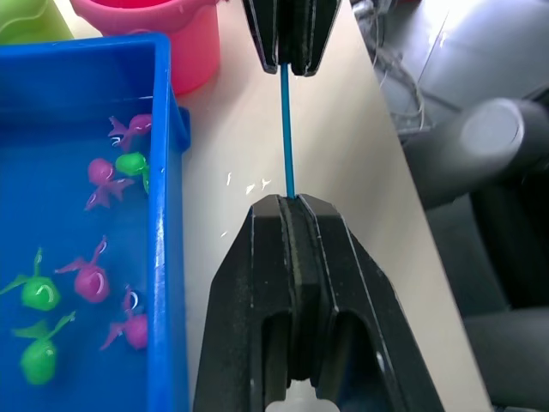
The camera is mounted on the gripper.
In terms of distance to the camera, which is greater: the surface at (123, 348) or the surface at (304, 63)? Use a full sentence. Comparing the surface at (123, 348) with the surface at (304, 63), the object at greater depth is the surface at (123, 348).
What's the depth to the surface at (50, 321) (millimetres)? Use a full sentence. The distance from the camera to the surface at (50, 321) is 209 mm.
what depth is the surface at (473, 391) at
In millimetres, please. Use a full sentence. The surface at (473, 391) has a depth from the camera of 213 mm.
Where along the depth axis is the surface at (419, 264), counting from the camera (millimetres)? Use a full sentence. Relative to the camera, the surface at (419, 264) sits at a depth of 249 mm.
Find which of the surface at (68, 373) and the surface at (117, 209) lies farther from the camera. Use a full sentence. Between the surface at (68, 373) and the surface at (117, 209), the object deeper in the scene is the surface at (117, 209).
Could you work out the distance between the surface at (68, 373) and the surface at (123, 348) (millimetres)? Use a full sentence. The direct distance between the surface at (68, 373) and the surface at (123, 348) works out to 34 mm.
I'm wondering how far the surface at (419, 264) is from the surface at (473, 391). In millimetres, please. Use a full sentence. The straight-line distance between the surface at (473, 391) and the surface at (419, 264) is 86 mm.
